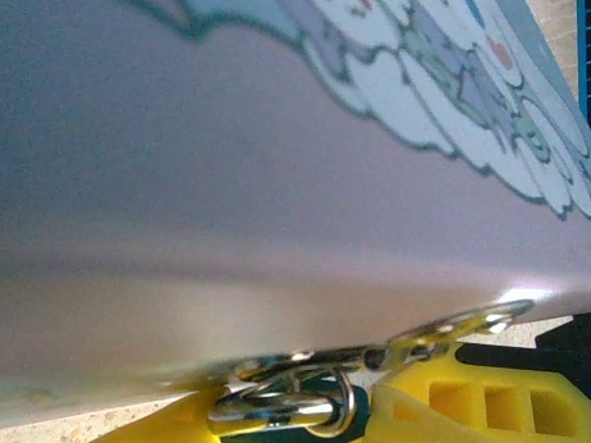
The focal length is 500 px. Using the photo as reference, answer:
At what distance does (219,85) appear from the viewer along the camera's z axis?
41 mm

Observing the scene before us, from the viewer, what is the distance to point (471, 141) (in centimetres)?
6.7

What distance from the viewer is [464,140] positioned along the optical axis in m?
0.066

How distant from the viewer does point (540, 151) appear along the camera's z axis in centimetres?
8.6

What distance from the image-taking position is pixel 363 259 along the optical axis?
0.045 m

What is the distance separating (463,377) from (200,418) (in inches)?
2.81

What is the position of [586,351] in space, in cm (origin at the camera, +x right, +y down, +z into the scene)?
(8.6, 3.8, 14.5)

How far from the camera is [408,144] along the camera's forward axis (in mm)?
56

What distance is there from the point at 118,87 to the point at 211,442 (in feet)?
0.180

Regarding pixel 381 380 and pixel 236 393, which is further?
pixel 381 380

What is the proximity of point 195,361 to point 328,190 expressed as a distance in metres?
0.029

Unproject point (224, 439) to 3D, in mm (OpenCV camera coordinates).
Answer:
(-10, 31, 70)

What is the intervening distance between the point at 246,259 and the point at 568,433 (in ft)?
0.369

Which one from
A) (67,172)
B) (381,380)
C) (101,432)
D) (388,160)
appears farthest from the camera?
(101,432)

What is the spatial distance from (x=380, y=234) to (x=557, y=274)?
1.54 inches

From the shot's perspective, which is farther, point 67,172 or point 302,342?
point 302,342

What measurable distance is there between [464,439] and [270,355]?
0.031 meters

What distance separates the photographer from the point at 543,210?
76 mm

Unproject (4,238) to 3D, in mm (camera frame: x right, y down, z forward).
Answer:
(-18, 1, 30)

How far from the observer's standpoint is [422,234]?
51 mm

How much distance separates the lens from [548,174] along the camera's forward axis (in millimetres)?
84

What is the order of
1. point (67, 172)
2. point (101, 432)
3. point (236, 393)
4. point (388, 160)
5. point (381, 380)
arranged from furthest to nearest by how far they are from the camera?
point (101, 432) > point (381, 380) > point (236, 393) > point (388, 160) > point (67, 172)

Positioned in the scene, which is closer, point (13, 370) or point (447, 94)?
point (13, 370)
